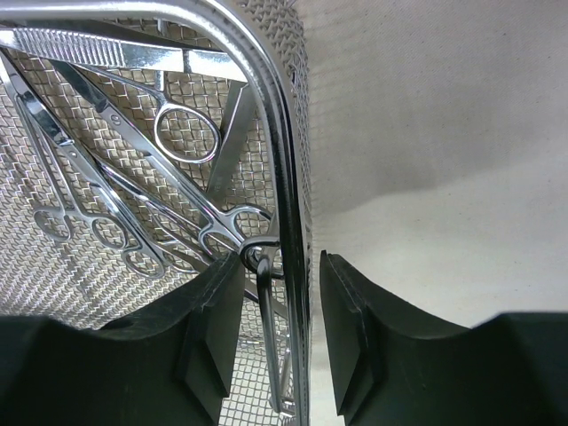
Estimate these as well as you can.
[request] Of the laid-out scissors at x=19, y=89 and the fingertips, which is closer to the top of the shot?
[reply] the laid-out scissors at x=19, y=89
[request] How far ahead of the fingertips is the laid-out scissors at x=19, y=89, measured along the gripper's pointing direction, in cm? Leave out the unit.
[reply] 5.9
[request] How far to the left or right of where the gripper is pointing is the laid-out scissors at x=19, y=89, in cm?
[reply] 11.4 to the left
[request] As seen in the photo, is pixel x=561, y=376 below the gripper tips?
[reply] yes
